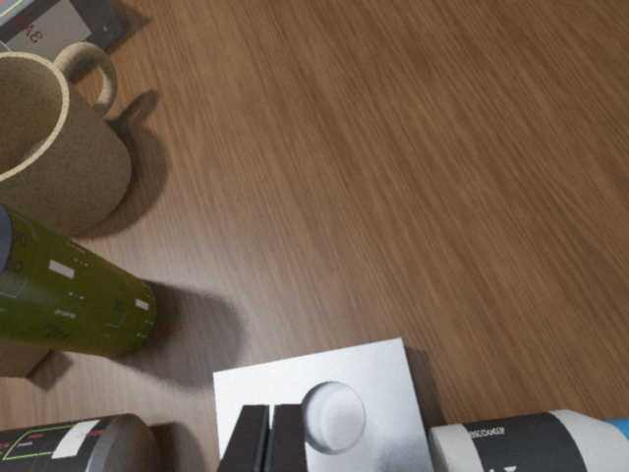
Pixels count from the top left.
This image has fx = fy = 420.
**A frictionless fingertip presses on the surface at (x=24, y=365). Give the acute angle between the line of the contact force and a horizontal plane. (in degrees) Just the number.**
0

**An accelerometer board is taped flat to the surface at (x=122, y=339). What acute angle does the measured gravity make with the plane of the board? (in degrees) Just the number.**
0

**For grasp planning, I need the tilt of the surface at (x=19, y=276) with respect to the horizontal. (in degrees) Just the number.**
90

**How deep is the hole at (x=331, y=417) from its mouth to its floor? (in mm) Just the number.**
21

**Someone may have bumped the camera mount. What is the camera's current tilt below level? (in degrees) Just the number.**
69

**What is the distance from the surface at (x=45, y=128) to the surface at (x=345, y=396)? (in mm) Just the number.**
293

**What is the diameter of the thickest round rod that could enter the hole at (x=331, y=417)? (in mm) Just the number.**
35

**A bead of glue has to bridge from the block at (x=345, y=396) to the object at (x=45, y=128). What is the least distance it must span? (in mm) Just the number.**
145

